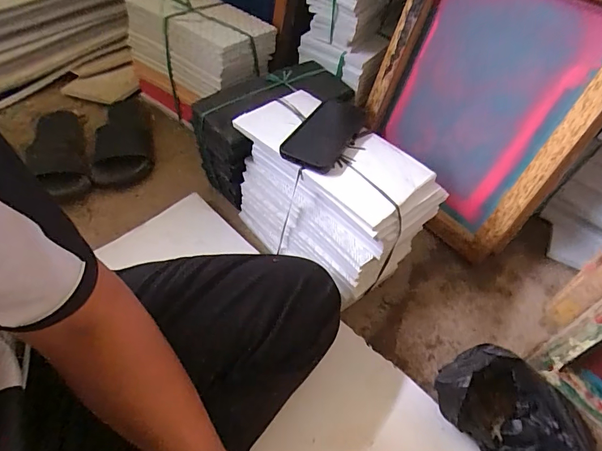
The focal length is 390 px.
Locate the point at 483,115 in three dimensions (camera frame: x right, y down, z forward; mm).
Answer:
(318, -190, 671)

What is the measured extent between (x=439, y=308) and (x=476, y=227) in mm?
163

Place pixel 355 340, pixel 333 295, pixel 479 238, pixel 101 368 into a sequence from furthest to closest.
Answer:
1. pixel 479 238
2. pixel 355 340
3. pixel 333 295
4. pixel 101 368

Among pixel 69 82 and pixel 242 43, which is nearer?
pixel 242 43

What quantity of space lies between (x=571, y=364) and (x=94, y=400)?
62.2 centimetres

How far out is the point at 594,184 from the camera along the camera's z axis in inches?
26.23

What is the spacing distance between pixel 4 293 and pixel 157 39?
0.719m

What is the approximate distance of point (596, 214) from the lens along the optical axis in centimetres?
68.4

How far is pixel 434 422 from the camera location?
0.537 m

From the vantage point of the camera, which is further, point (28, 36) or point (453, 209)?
point (28, 36)

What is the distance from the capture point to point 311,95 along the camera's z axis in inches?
27.07

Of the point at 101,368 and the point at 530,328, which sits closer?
the point at 101,368

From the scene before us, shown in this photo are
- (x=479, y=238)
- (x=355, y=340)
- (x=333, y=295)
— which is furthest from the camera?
(x=479, y=238)

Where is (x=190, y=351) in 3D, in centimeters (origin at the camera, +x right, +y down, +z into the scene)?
(-12.8, 14.8, 46.8)

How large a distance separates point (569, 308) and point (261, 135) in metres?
0.551

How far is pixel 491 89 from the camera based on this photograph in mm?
651

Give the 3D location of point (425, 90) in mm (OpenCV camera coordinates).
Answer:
(234, -252, 731)

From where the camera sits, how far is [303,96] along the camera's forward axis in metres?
0.662

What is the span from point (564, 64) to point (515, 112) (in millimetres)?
98

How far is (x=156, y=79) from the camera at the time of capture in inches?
36.31

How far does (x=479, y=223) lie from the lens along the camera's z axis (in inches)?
27.38

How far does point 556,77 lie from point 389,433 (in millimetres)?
566

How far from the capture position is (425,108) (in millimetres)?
739
